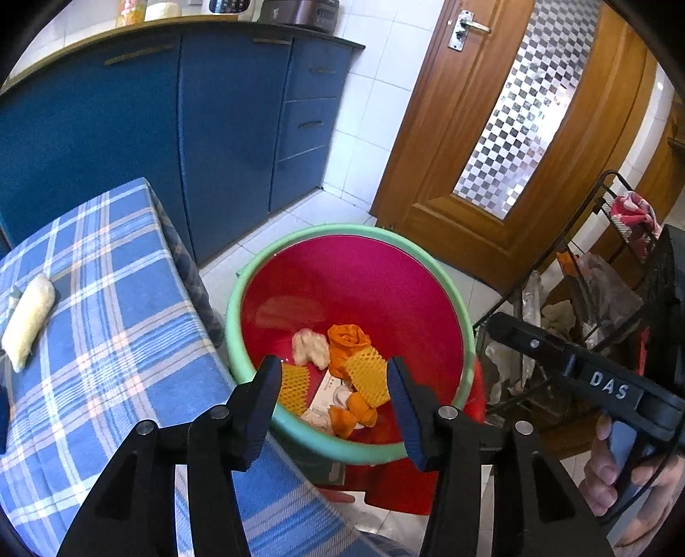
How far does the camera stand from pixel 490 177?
809 millimetres

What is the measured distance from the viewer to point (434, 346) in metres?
0.307

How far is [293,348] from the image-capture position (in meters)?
0.431

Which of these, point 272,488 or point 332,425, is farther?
point 332,425

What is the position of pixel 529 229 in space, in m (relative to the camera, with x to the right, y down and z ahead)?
(0.785, -0.261, 0.843)

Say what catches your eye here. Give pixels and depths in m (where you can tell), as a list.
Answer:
- crumpled paper wad (311, 348): 0.429 m
- red basin (343, 274): 0.342 m
- pale rolled wrapper (28, 326)
- bench (107, 334)

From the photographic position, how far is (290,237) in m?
0.268

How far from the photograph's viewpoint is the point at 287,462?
0.427 ft

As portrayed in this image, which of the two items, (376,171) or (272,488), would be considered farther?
(376,171)

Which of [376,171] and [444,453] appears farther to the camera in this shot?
[376,171]

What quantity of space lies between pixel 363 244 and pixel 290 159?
792 millimetres

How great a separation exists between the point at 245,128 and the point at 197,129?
0.176 m

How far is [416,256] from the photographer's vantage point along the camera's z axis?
0.986 ft

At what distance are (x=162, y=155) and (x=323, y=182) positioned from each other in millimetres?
932

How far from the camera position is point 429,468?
63 mm

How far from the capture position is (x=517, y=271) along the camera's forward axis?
98.5 centimetres

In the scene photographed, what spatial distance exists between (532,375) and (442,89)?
91.5 centimetres

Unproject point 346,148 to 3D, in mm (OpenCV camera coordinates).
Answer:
(48, -671, 1097)
